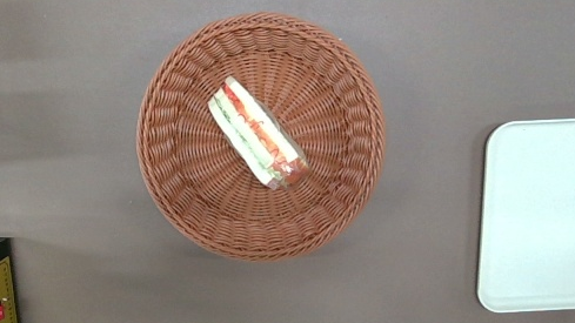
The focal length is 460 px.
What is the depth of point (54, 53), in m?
0.569
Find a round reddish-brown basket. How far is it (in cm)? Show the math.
Location: (292, 64)
Opposite edges: (261, 13), (261, 260)
Size in pixels = 260 - 13 = 247 px
Physical size: about 29.0 cm
Distance from the camera = focal length * physical size / size in pixels = 460 * 29.0 / 247 = 54.0 cm
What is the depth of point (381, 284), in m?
0.637
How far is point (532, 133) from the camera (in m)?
0.587
